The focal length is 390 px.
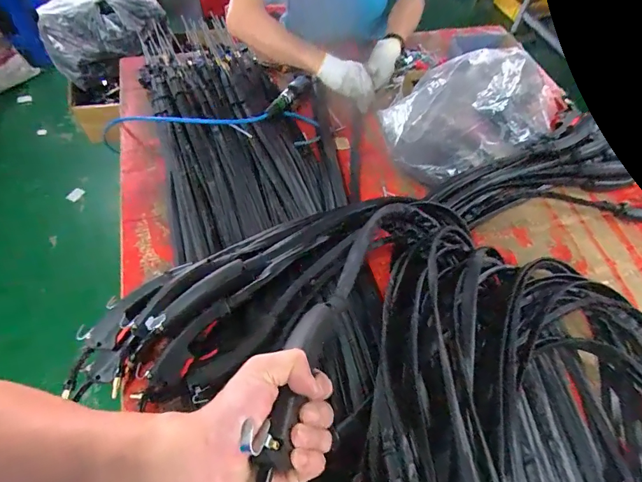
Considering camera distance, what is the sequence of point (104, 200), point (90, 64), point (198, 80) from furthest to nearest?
point (104, 200) > point (90, 64) > point (198, 80)

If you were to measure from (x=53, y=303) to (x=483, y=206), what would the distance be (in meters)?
2.011

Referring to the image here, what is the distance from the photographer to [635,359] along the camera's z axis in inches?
28.07

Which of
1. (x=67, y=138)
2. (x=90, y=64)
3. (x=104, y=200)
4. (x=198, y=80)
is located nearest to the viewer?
(x=198, y=80)

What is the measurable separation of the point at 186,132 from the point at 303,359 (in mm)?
709

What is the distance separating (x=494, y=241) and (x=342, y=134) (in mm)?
451

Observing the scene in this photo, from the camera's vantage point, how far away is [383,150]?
0.931 m

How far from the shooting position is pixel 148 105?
1.035 meters

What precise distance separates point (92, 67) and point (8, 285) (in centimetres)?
127.5

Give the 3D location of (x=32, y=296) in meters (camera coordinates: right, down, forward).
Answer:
(-1.398, 0.267, 1.908)

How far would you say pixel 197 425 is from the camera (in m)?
0.285

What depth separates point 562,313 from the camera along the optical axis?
0.720 m

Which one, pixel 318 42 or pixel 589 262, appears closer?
pixel 589 262

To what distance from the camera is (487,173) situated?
898mm

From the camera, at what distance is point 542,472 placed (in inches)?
23.65

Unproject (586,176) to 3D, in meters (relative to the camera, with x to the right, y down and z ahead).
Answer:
(0.629, -0.153, 0.933)

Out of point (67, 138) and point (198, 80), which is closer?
point (198, 80)

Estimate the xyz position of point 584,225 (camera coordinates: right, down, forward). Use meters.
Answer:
(0.602, -0.036, 0.900)

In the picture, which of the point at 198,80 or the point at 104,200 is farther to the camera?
the point at 104,200

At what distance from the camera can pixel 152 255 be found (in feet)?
2.544

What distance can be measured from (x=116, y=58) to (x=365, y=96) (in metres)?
0.752

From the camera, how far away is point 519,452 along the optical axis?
605 millimetres

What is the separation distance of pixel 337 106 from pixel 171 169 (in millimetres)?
441
